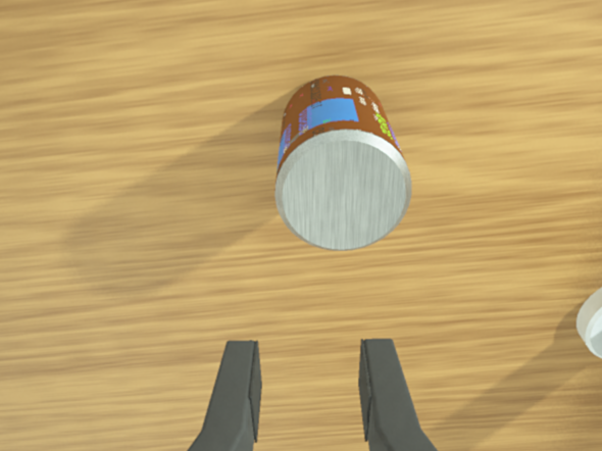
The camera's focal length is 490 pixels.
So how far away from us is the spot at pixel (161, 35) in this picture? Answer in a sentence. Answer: It's about 32.6 cm away.
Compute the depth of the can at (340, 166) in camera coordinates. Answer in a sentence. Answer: It's about 25.5 cm away.
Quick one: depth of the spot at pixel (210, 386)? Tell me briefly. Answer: 50.5 cm or so.
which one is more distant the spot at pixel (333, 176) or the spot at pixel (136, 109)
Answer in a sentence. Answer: The spot at pixel (136, 109) is the farther one.
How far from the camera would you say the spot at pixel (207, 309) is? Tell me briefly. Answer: Looks like 45.1 cm.
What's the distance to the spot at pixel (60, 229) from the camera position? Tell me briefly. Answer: Roughly 40.6 cm.
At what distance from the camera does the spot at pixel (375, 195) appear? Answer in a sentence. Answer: I'd estimate 26.4 cm.
